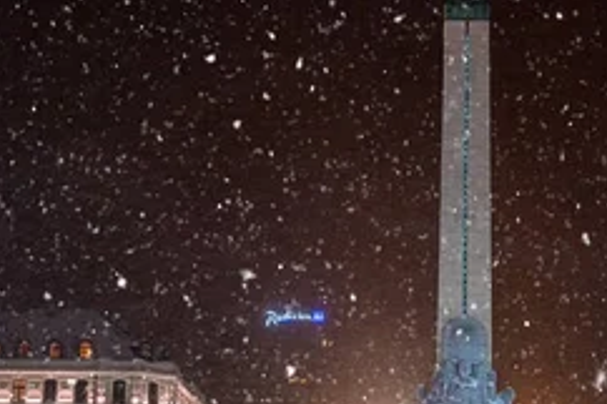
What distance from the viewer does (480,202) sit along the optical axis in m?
49.5

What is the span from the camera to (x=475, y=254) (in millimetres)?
49130

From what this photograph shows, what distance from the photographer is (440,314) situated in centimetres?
4953

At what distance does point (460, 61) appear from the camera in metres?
51.4

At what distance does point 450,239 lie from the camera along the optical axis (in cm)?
4951
